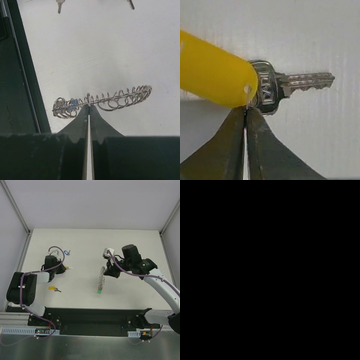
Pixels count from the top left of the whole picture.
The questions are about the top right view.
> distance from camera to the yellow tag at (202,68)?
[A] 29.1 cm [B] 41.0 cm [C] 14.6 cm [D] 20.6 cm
C
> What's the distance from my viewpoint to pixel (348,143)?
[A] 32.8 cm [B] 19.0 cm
B
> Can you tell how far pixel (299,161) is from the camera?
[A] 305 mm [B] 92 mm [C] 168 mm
B
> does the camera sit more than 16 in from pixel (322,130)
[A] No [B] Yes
A
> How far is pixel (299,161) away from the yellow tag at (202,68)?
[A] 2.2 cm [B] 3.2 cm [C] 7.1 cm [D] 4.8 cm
C
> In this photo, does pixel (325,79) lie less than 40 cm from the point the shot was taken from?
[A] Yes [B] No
A
